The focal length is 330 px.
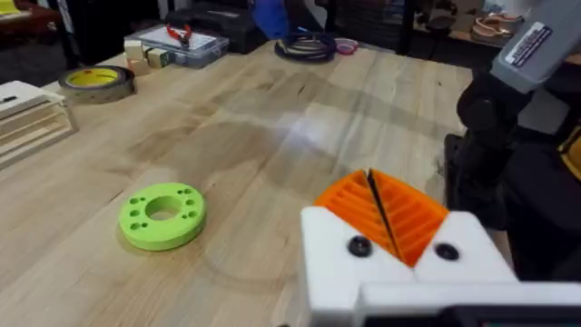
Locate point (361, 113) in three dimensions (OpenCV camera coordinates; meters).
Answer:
(0.135, -0.097, 0.607)

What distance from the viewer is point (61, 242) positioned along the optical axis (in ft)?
1.102

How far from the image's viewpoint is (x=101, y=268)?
31.6 centimetres

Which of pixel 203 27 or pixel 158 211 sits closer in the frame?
pixel 158 211

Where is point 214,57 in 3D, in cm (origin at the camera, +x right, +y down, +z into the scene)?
(-16.4, -24.4, 74.0)

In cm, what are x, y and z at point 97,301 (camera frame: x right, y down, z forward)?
(-16.7, 11.8, 29.0)

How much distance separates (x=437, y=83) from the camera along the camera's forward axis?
751 millimetres

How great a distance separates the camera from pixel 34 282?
300 millimetres

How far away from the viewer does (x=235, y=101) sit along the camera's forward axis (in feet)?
1.989

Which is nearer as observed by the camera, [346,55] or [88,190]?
[88,190]

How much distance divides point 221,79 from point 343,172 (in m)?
0.354

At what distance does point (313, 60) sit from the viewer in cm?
78.3

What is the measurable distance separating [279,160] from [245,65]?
1.166 ft

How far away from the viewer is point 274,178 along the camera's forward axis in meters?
0.441

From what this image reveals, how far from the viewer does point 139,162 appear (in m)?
0.447

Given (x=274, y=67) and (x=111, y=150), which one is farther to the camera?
(x=274, y=67)

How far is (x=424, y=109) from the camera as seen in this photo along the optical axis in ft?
2.102

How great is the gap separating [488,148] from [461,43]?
4.335ft

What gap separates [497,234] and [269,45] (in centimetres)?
68.3

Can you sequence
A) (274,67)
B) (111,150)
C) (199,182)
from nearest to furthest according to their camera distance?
(199,182), (111,150), (274,67)

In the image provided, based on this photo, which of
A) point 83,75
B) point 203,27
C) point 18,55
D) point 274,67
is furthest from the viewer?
point 18,55

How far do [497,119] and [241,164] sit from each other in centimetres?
31.4

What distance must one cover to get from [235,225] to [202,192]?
7.0 centimetres
